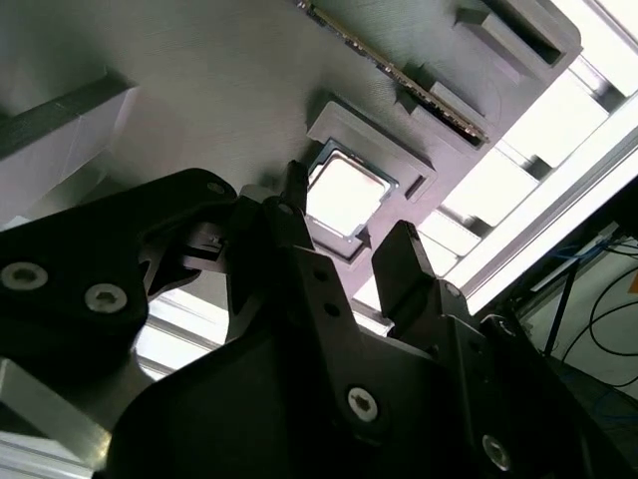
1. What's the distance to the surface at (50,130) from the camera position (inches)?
4.5 inches
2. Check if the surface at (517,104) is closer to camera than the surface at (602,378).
yes
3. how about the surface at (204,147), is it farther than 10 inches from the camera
no
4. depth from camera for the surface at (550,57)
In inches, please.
5.4 inches
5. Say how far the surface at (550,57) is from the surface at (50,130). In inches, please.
6.5 inches
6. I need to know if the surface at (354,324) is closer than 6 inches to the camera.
yes
